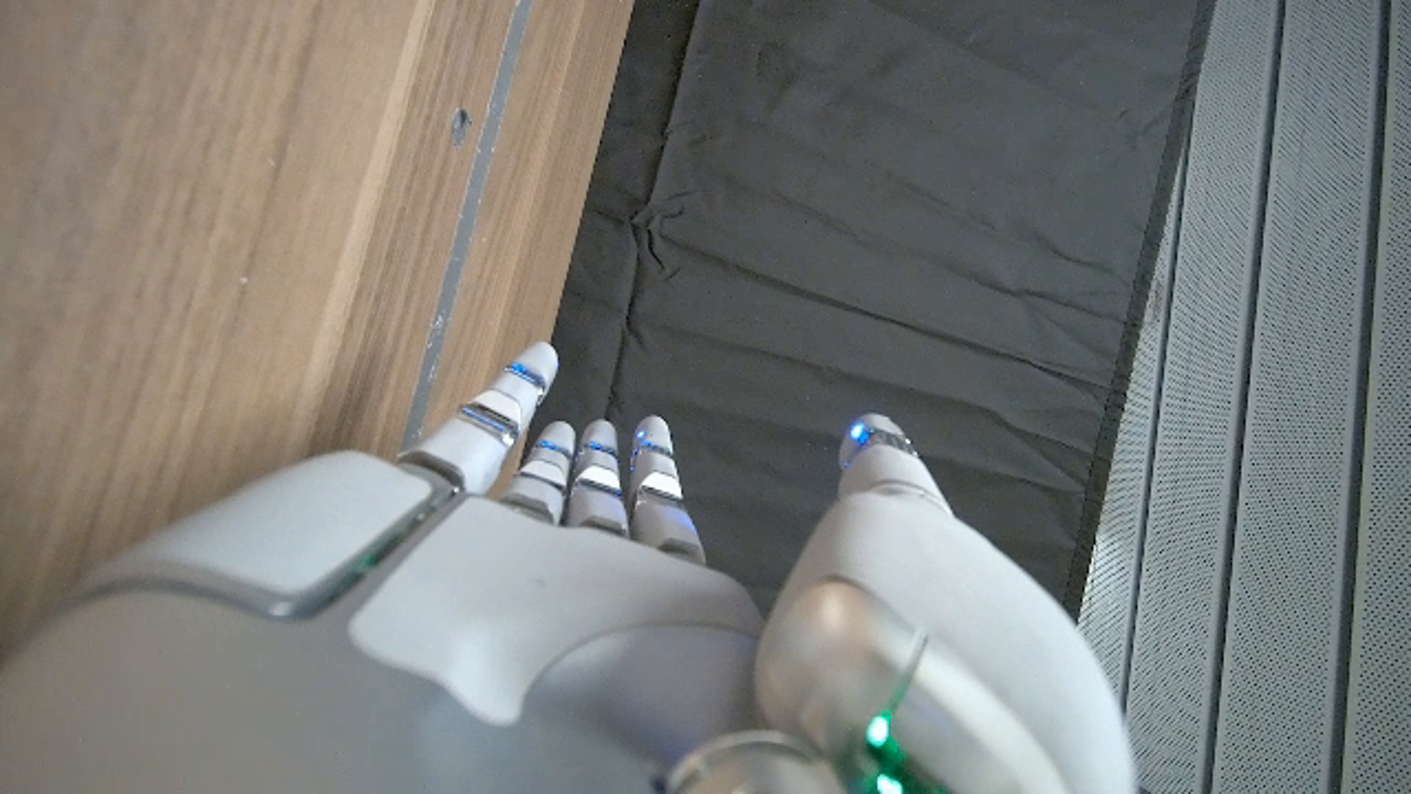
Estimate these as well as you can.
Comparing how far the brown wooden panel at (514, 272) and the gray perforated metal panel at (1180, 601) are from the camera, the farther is the gray perforated metal panel.
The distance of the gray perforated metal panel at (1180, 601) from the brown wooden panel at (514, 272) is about 1.700 m.
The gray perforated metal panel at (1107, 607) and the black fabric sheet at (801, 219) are 1.464 m apart.
